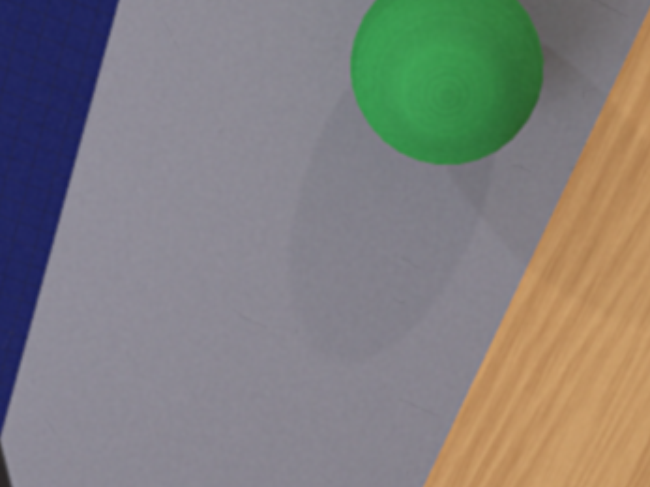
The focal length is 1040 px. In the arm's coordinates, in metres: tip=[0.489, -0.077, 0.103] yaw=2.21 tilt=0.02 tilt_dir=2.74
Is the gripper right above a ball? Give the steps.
Ball: at (446, 66)
Where the gripper would land: (428, 93)
Error right in the picture ~ 0.005 m
Error up in the picture ~ 0.007 m
Picture right, in the arm's axes = (cos(yaw), sin(yaw)) = (cos(2.21), sin(2.21)) = (-0.597, 0.803)
Picture up, in the arm's axes = (-sin(yaw), cos(yaw)) = (-0.803, -0.597)
Move = error right * picture right + error up * picture up = 0.005 * (-0.597, 0.803) + 0.007 * (-0.803, -0.597) = (-0.009, 0.000) m
New position = tip + move = (0.489, -0.077) + (-0.009, 0.000) = (0.480, -0.077) m
Distance to move = sqrt((-0.009)**2 + 0.000**2) = 0.009 m
Lined up (within 0.02 m)? 0.009 < 0.02, so yes
